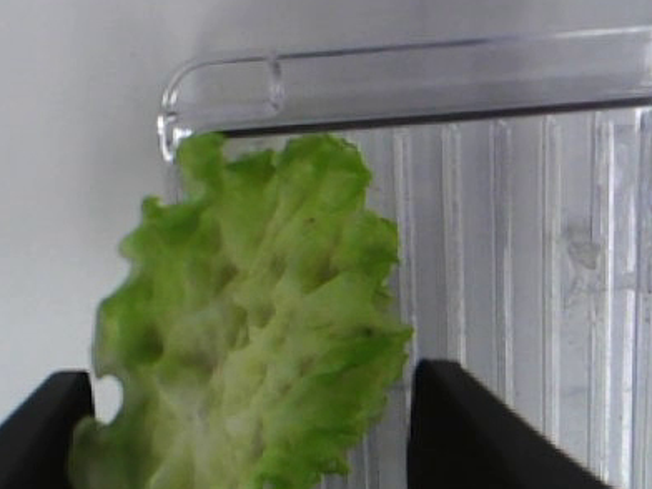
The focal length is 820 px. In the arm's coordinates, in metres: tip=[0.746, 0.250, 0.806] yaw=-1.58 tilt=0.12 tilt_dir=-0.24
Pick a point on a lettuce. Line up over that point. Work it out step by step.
Lettuce: at (251, 340)
Going straight down, the gripper lands at: (239, 352)
Offset right in the image ≈ 0.002 m
Offset up in the image ≈ -0.001 m
Image right, in the arm's axes = (cos(yaw), sin(yaw)) = (cos(-1.58), sin(-1.58)) = (-0.009, -1.000)
Image up, in the arm's axes = (-sin(yaw), cos(yaw)) = (1.000, -0.009)
Move = offset right × image right + offset up × image up = 0.002 × (-0.009, -1.000) + (-0.001) × (1.000, -0.009) = (-0.001, -0.002) m
Target = tip + move = (0.746, 0.250) + (-0.001, -0.002) = (0.745, 0.248) m
Distance to move = √((-0.001)² + (-0.002)²) = 0.002 m
Already lined up (within 0.02 m)? 0.002 < 0.02, so yes
